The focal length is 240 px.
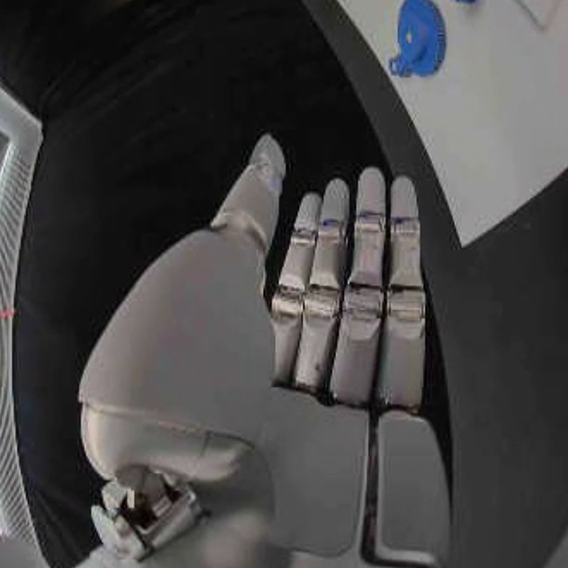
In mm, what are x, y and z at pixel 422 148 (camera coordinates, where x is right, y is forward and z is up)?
(170, 237, 121)

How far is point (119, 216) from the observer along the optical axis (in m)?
0.807

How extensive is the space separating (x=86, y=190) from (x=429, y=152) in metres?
1.328

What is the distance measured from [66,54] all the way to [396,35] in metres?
1.685

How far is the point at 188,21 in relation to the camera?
0.789m

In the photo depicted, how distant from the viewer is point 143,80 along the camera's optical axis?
81.9cm

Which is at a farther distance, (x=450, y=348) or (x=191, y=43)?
(x=191, y=43)

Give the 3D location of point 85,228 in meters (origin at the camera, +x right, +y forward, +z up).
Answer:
(-0.946, 0.845, 0.195)

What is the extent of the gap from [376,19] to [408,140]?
0.130 meters

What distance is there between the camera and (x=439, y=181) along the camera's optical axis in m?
0.224

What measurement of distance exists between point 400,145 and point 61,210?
1.534 meters

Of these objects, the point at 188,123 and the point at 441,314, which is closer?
the point at 441,314

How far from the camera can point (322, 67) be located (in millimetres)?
691

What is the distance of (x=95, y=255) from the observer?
32.45 inches

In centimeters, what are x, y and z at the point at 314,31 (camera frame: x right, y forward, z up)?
(15.0, 69.8, 77.0)

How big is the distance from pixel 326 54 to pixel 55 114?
1857 millimetres

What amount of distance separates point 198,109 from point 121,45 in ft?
2.490

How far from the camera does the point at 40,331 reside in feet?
2.929

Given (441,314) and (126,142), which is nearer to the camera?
(441,314)

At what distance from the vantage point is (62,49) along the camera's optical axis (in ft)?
2.133

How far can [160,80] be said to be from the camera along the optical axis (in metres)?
0.800
